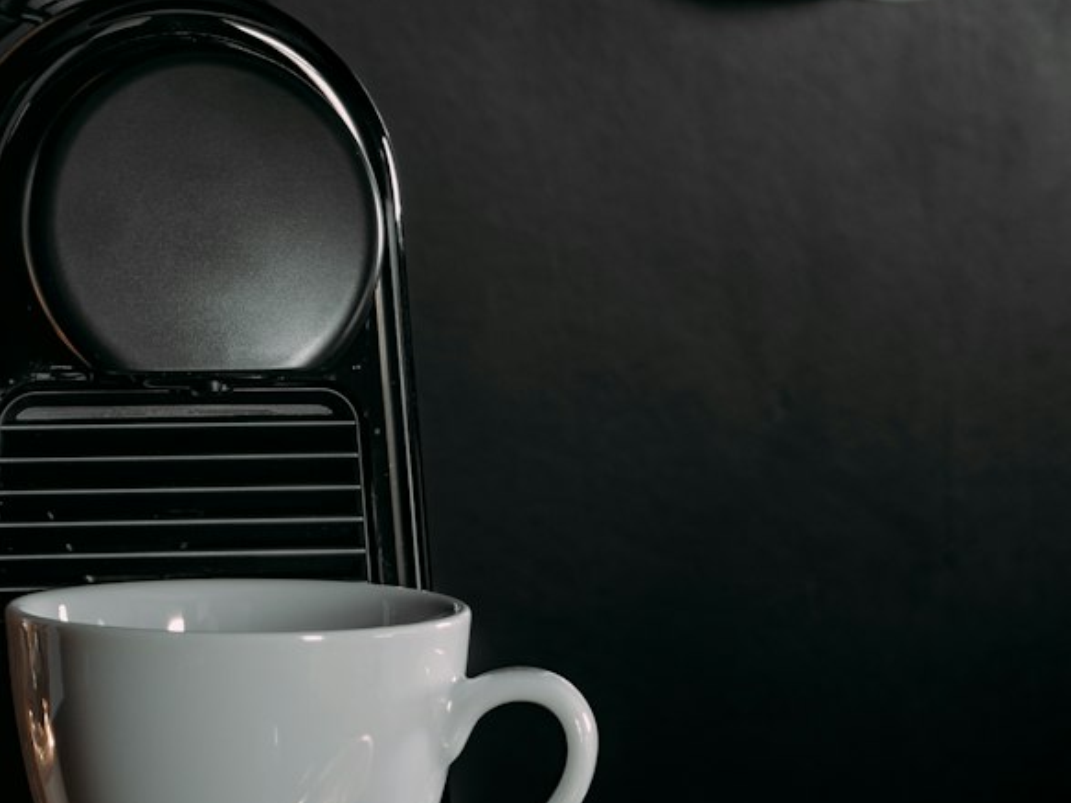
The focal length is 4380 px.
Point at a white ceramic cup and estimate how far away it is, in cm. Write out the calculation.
Pixel: (259, 769)
Endpoints: (28, 757), (590, 774)
Span in pixels = sqrt((590 - 28)^2 + (774 - 757)^2) = 562 px
Actual span: about 8.8 cm
Depth = focal length * actual span / span in pixels = 4380 * 8.8 / 562 = 68.6 cm
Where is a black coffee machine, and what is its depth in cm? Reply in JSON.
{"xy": [122, 399], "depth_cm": 76.3}
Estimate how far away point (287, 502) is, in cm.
77.0
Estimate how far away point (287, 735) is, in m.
0.68
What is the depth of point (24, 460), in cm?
75.6
